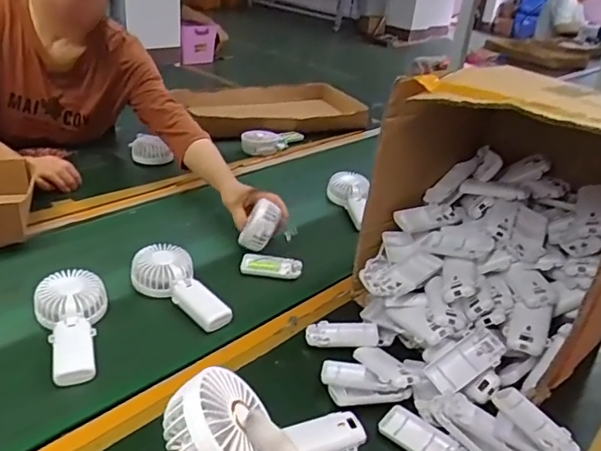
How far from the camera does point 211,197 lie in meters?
1.051

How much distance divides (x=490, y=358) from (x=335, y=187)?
0.556 meters

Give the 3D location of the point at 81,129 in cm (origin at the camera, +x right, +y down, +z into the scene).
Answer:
(-48.7, -21.5, 118.8)

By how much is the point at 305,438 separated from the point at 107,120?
0.872 meters

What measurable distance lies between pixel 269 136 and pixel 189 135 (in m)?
0.256

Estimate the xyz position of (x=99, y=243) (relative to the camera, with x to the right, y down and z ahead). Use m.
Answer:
(-0.330, 0.030, 0.878)

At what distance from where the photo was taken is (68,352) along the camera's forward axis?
0.627 metres

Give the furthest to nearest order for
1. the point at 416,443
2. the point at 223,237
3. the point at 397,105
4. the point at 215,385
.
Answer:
the point at 223,237, the point at 397,105, the point at 416,443, the point at 215,385

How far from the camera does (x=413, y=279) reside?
0.705 m

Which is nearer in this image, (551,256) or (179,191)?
(551,256)

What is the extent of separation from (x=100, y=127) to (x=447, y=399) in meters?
0.945

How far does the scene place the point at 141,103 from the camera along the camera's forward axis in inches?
44.75

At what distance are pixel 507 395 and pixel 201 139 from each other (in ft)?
2.295

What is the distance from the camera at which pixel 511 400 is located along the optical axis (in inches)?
24.27

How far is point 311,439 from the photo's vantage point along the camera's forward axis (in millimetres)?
573

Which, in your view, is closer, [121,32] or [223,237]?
[223,237]

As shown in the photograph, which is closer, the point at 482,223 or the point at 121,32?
the point at 482,223

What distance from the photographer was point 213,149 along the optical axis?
40.01 inches

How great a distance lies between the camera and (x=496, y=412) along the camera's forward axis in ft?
1.998

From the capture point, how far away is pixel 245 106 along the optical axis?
1.590 meters

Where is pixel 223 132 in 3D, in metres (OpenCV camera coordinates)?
(-0.187, -0.227, 1.300)

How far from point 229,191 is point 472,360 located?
49.4 cm

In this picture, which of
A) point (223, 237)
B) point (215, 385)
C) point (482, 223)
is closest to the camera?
point (215, 385)
